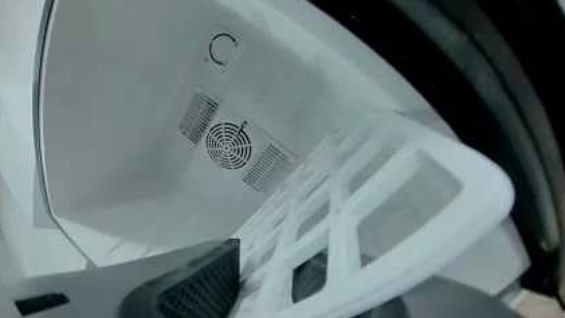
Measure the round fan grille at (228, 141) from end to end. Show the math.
True span ~ 7.7 cm
Opposite edges: (228, 122), (228, 168)
Apparent span = 168 - 122 = 46 px
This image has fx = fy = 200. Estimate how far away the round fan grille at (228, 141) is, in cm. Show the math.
Depth = focal length * true span / apparent span = 200 * 7.7 / 46 = 33.5 cm
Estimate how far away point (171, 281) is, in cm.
6.2
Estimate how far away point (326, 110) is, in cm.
27.2
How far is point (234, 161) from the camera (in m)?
0.331
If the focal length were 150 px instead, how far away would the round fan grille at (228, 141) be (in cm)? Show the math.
Depth = focal length * true span / apparent span = 150 * 7.7 / 46 = 25.1 cm
